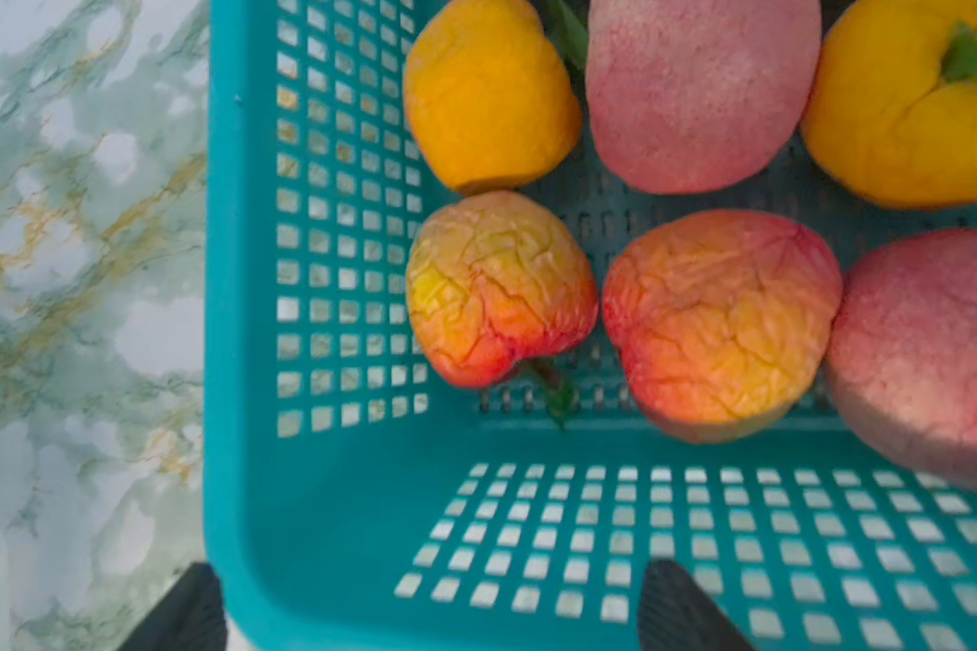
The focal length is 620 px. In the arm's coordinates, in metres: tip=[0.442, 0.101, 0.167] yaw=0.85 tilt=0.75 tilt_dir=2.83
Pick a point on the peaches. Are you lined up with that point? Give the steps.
Peaches: pixel (701, 59)
Going straight down, the gripper lands at: (531, 497)
Gap right in the picture ≈ 0.054 m
Gap up in the picture ≈ 0.114 m
Picture right, in the arm's axes = (cos(yaw), sin(yaw)) = (cos(0.85), sin(0.85)) = (0.660, 0.751)
Picture up, in the arm's axes = (-sin(yaw), cos(yaw)) = (-0.751, 0.660)
Move = gap right · picture right + gap up · picture up = 0.054 · (0.660, 0.751) + 0.114 · (-0.751, 0.660) = (-0.050, 0.116) m
Goal = tip + move = (0.442, 0.101) + (-0.050, 0.116) = (0.392, 0.217) m
Distance to move = √((-0.050)² + 0.116²) = 0.126 m
Lined up (within 0.02 m)? 0.126 ≥ 0.02, so no
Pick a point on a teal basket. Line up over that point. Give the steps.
Teal basket: pixel (548, 568)
Going straight down, the gripper lands at: (531, 497)
Gap right in the picture ≈ 0.008 m
Gap up in the picture ≈ -0.011 m
Picture right, in the arm's axes = (cos(yaw), sin(yaw)) = (cos(0.85), sin(0.85)) = (0.660, 0.751)
Picture up, in the arm's axes = (-sin(yaw), cos(yaw)) = (-0.751, 0.660)
Move = gap right · picture right + gap up · picture up = 0.008 · (0.660, 0.751) + (-0.011) · (-0.751, 0.660) = (0.014, -0.001) m
Goal = tip + move = (0.442, 0.101) + (0.014, -0.001) = (0.456, 0.100) m
Distance to move = √(0.014² + (-0.001)²) = 0.014 m
Lined up before the move (within 0.02 m)? 0.014 < 0.02, so yes
